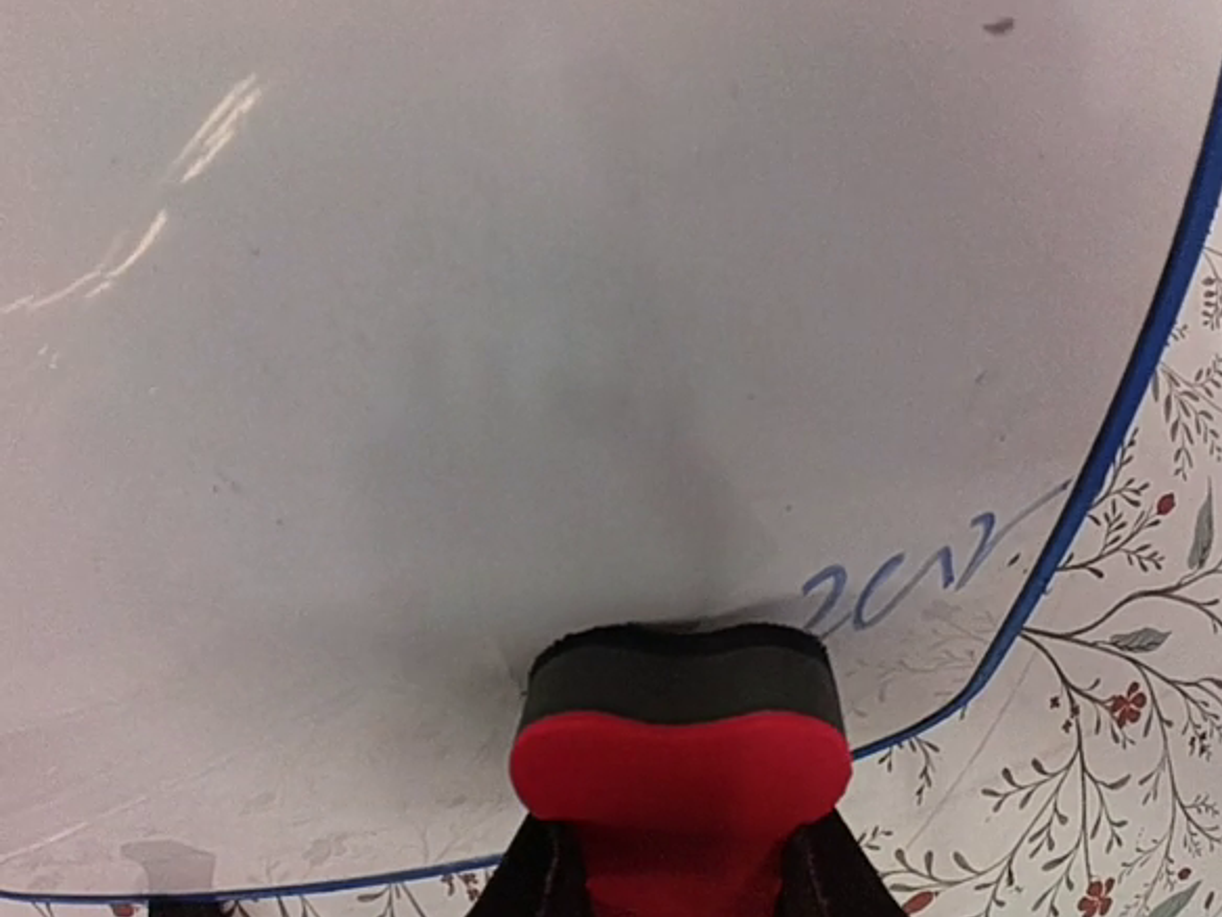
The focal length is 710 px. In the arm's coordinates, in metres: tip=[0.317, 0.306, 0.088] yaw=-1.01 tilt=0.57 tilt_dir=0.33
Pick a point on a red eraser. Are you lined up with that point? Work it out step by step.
Red eraser: at (683, 761)
Spot straight below the gripper: (682, 792)
Gap right in the picture ≈ -0.003 m
Gap up in the picture ≈ 0.015 m
Picture right, in the arm's axes = (cos(yaw), sin(yaw)) = (cos(-1.01), sin(-1.01)) = (0.532, -0.847)
Picture up, in the arm's axes = (-sin(yaw), cos(yaw)) = (0.847, 0.532)
Move = gap right × picture right + gap up × picture up = -0.003 × (0.532, -0.847) + 0.015 × (0.847, 0.532) = (0.011, 0.011) m
New position = tip + move = (0.317, 0.306) + (0.011, 0.011) = (0.328, 0.317) m
Length of the move = √(0.011² + 0.011²) = 0.016 m
Lined up (within 0.02 m)? 0.016 < 0.02, so yes
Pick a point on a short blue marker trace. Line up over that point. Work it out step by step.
Short blue marker trace: at (913, 583)
Spot straight below the gripper: (682, 792)
Gap right in the picture ≈ 0.033 m
Gap up in the picture ≈ 0.030 m
Picture right, in the arm's axes = (cos(yaw), sin(yaw)) = (cos(-1.01), sin(-1.01)) = (0.532, -0.847)
Picture up, in the arm's axes = (-sin(yaw), cos(yaw)) = (0.847, 0.532)
Move = gap right × picture right + gap up × picture up = 0.033 × (0.532, -0.847) + 0.030 × (0.847, 0.532) = (0.043, -0.012) m
New position = tip + move = (0.317, 0.306) + (0.043, -0.012) = (0.360, 0.294) m
Length of the move = √(0.043² + (-0.012)²) = 0.045 m
Lined up before moving (within 0.02 m)? 0.045 ≥ 0.02, so no
